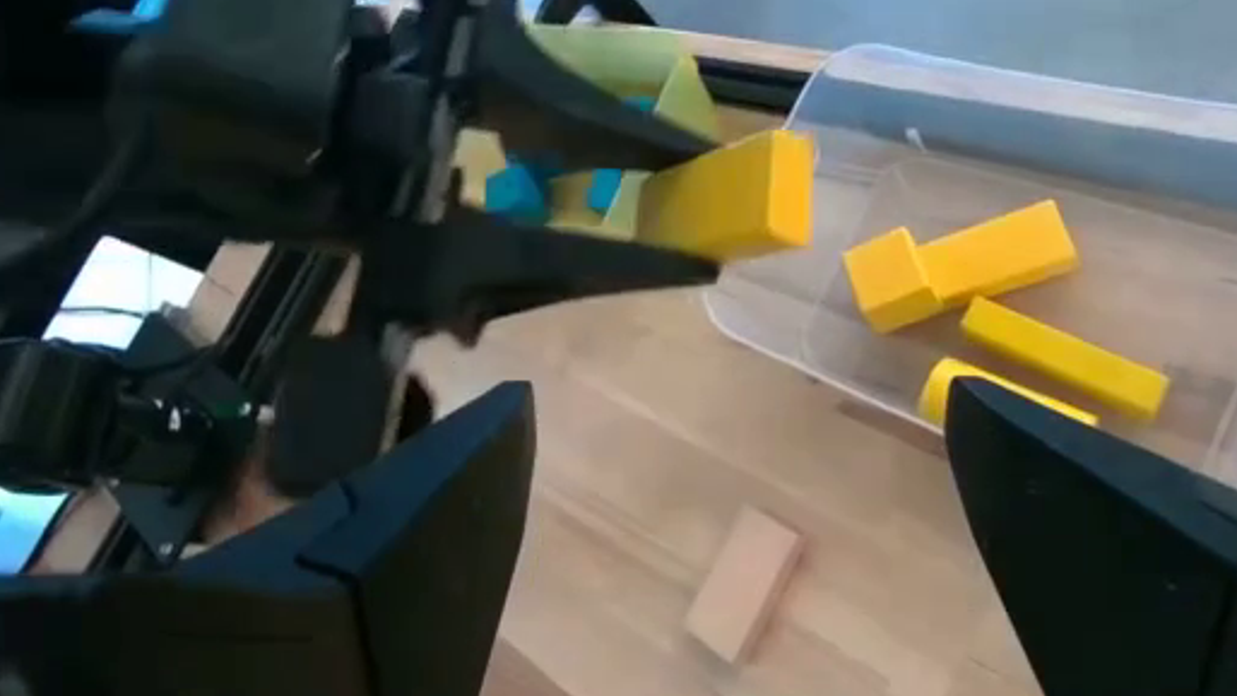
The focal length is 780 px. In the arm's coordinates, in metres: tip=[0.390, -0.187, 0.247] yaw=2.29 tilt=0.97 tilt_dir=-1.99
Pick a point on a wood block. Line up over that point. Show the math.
Wood block: at (752, 567)
Going straight down, the gripper lands at: (1038, 587)
Error right in the picture ~ -0.114 m
Error up in the picture ~ 0.013 m
Picture right, in the arm's axes = (cos(yaw), sin(yaw)) = (cos(2.29), sin(2.29)) = (-0.659, 0.752)
Picture up, in the arm's axes = (-sin(yaw), cos(yaw)) = (-0.752, -0.659)
Move = error right * picture right + error up * picture up = -0.114 * (-0.659, 0.752) + 0.013 * (-0.752, -0.659) = (0.065, -0.094) m
Target = tip + move = (0.390, -0.187) + (0.065, -0.094) = (0.455, -0.281) m
Distance to move = sqrt(0.065**2 + (-0.094)**2) = 0.114 m
Lined up to begin with (within 0.02 m)? 0.114 >= 0.02, so no
